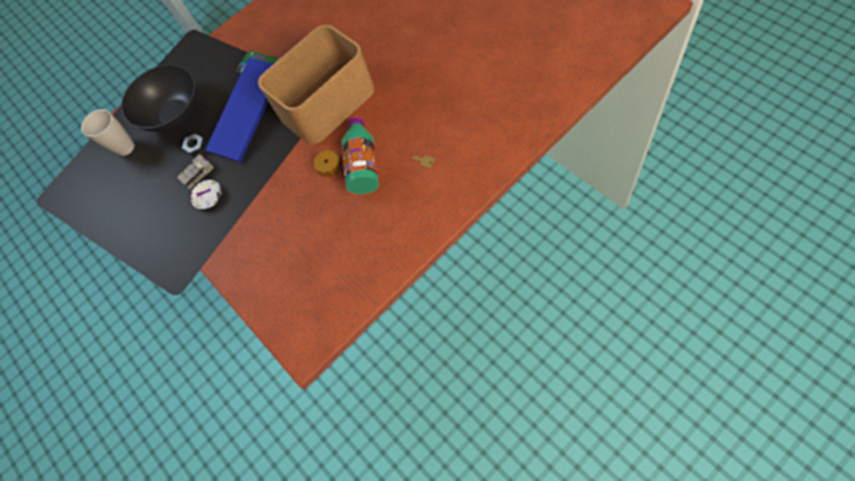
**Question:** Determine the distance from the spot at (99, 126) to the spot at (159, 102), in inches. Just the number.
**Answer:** 5.2

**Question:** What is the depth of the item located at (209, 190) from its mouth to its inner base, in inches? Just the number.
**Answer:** 0.4

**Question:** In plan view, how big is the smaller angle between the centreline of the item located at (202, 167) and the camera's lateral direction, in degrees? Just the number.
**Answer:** 48

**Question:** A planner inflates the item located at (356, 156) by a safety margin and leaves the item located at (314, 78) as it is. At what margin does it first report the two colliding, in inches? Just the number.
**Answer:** 1.4

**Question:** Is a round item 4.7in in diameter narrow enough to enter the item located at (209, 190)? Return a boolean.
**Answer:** false

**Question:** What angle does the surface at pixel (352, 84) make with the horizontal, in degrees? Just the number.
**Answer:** 90

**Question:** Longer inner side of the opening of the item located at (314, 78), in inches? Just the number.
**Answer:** 7.0

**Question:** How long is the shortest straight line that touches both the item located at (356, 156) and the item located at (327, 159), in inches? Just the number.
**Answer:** 0.5

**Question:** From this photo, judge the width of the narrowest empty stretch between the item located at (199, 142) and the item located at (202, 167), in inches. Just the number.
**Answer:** 0.6

